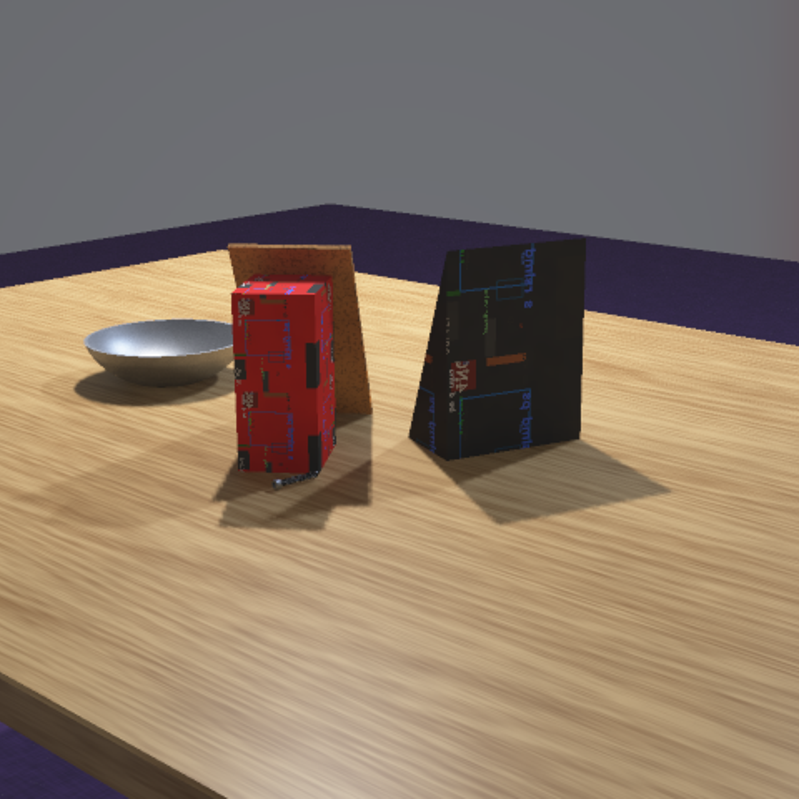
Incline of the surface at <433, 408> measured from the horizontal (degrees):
90
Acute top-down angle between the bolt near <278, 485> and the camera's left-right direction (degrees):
39
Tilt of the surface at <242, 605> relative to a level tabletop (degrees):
0
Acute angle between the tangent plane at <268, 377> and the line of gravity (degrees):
0
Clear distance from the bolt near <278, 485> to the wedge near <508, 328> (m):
0.10
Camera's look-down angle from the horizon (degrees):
16
